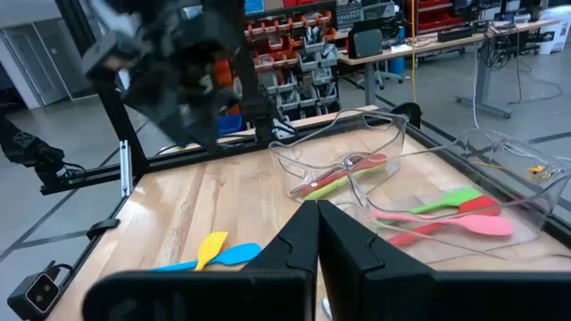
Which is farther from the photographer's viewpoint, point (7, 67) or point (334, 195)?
point (7, 67)

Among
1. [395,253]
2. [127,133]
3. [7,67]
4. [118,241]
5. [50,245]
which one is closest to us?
[395,253]

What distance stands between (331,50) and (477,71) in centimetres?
160.6

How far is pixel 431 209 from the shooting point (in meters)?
0.476

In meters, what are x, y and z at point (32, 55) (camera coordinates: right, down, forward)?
(-4.515, -1.890, 5.078)

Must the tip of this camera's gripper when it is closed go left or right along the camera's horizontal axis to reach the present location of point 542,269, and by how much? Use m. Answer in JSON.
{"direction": "right", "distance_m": 0.302}

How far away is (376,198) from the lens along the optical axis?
535 millimetres

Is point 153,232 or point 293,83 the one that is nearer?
point 153,232

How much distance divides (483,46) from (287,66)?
1.906m

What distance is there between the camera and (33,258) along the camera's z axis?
194.9 centimetres

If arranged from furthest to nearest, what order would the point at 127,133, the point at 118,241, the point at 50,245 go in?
the point at 50,245 > the point at 127,133 > the point at 118,241

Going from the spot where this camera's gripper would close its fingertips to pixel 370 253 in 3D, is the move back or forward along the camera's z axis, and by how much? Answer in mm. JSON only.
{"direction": "back", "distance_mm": 44}

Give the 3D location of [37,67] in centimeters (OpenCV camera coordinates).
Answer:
(-449.9, -170.8, 514.7)

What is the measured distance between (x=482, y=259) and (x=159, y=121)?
43.0cm

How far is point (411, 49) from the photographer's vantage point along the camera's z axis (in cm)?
238.5

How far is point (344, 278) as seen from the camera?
70mm

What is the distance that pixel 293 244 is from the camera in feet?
0.228

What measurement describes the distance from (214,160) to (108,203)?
2.189 meters

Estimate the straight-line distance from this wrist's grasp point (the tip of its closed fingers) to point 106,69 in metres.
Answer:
0.237

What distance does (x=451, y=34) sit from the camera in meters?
2.589

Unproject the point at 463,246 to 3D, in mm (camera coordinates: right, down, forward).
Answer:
(249, 119, 404)

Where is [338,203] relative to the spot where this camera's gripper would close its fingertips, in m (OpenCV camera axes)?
(0.086, 0.059, 0.429)

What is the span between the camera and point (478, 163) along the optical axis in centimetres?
54.5

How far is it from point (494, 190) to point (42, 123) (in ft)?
21.413

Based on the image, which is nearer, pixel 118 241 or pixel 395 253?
pixel 395 253

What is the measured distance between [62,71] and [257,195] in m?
6.554

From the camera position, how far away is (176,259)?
0.479m
